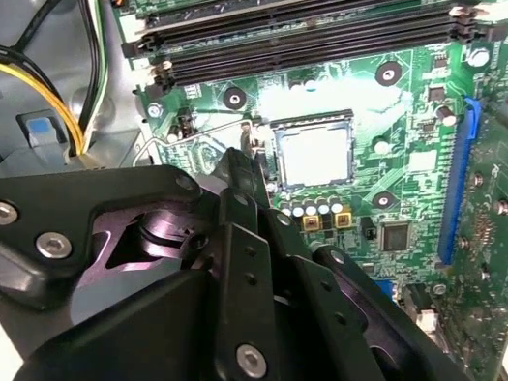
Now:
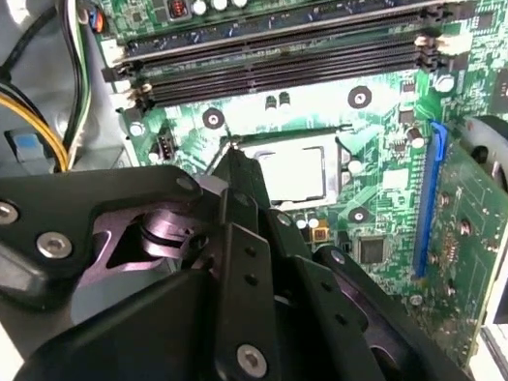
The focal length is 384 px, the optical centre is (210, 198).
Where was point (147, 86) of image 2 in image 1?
[167, 63]
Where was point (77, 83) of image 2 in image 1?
[94, 61]
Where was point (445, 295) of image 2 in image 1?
[477, 280]
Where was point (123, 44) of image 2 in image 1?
[143, 18]
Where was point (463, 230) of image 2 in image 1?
[502, 209]
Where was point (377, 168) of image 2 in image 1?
[404, 150]
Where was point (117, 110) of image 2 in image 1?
[134, 91]
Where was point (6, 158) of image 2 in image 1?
[18, 143]
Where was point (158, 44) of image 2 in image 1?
[180, 17]
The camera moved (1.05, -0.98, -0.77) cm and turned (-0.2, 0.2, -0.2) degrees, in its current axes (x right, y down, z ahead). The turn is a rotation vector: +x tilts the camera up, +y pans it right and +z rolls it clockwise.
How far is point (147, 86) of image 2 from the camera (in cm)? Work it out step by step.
In image 1: (167, 63)
Lens distortion: small
Corrected for the turn = (167, 63) rotated by (0.2, -0.2, 0.2) degrees = (166, 61)
Shift in y = 61 - 86 = -25 px
Pixels from centre = 61 - 198 = -137 px
Depth = (focal length * move down - pixels from centre * move ahead) / shift = (384 * (-0.98) - (-137) * (-0.77)) / (-25) = (-376.32 - 105.49) / (-25) = -481.81 / (-25) = 19.3 cm
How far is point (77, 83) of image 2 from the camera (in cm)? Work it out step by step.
In image 1: (94, 61)
Lens distortion: small
Corrected for the turn = (94, 61) rotated by (0.2, -0.2, 0.2) degrees = (93, 59)
Shift in y = 59 - 83 = -24 px
Pixels from centre = 59 - 198 = -139 px
Depth = (focal length * move down - pixels from centre * move ahead) / shift = (384 * (-0.98) - (-139) * (-0.77)) / (-24) = (-376.32 - 107.03) / (-24) = -483.35 / (-24) = 20.1 cm
